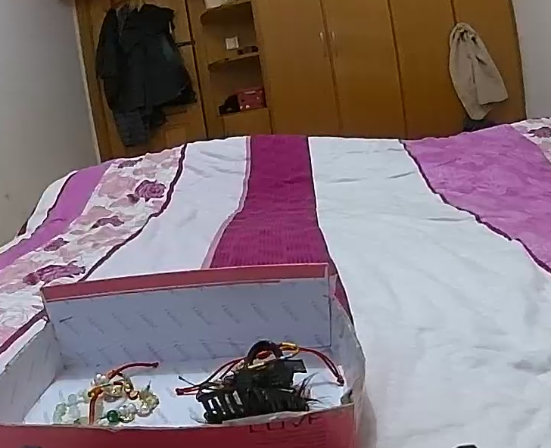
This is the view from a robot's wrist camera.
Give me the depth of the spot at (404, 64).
About 259 cm.
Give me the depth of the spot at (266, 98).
About 275 cm.
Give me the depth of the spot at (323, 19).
About 257 cm.
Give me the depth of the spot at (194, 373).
About 39 cm.
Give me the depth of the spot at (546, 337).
About 36 cm.
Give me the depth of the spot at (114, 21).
About 313 cm.
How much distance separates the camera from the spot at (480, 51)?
About 246 cm.
